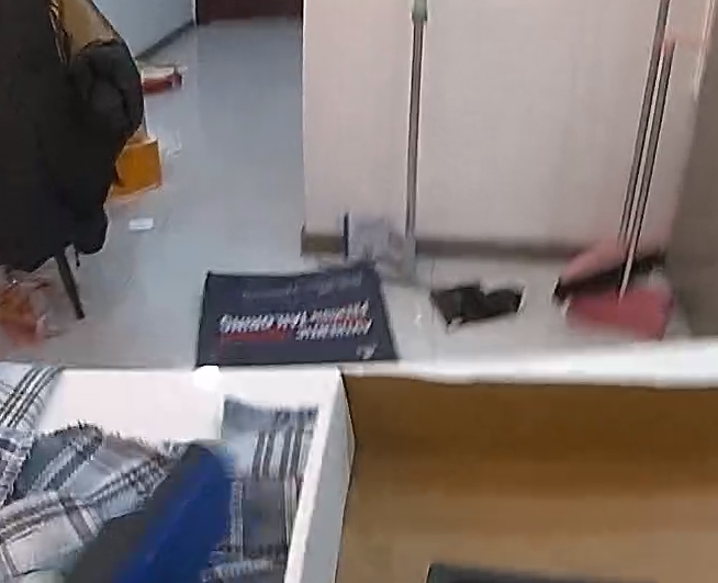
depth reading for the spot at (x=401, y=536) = 21.1cm.
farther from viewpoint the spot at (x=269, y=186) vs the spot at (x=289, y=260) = The spot at (x=269, y=186).
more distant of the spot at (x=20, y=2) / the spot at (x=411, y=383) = The spot at (x=20, y=2).
